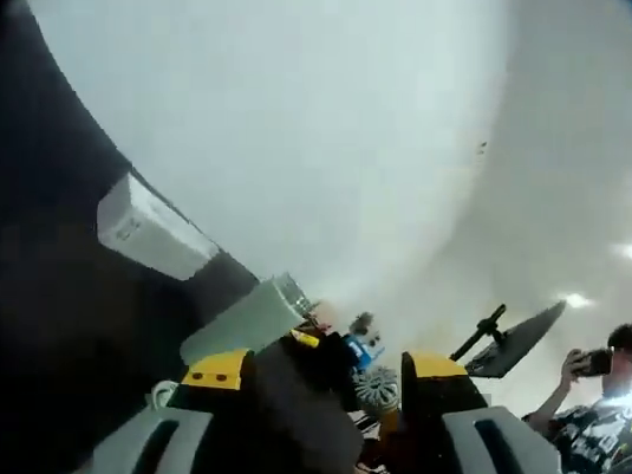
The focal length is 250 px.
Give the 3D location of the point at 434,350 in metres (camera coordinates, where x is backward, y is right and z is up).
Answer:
(-1.975, 1.088, -1.051)

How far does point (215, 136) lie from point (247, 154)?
0.100 meters

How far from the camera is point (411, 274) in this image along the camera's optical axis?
220.2 cm

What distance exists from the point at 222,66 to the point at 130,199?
0.351 m

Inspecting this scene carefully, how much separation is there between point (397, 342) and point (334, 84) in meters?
2.189

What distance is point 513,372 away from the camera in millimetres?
1589

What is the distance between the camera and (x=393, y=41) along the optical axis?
1.758 ft

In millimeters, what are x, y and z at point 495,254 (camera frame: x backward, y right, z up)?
(-2010, 1761, -166)

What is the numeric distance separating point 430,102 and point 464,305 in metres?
2.000

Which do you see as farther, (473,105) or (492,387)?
(492,387)

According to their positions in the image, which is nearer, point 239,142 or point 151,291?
point 151,291

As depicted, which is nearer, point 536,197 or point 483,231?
point 536,197

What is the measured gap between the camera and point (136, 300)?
0.751 ft

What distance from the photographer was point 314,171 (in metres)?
0.749

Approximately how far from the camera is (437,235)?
6.311 ft

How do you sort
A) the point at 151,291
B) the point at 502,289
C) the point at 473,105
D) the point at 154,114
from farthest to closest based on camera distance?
the point at 502,289
the point at 473,105
the point at 154,114
the point at 151,291

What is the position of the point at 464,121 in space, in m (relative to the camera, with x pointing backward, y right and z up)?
(-1.023, 0.754, 0.600)

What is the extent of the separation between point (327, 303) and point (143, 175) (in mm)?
1210

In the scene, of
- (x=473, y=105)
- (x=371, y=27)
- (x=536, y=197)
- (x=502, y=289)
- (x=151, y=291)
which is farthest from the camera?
(x=502, y=289)

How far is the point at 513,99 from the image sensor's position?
1.081 m

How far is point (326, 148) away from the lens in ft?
2.334

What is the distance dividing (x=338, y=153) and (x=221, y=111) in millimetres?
392

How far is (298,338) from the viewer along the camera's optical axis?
64.9 centimetres
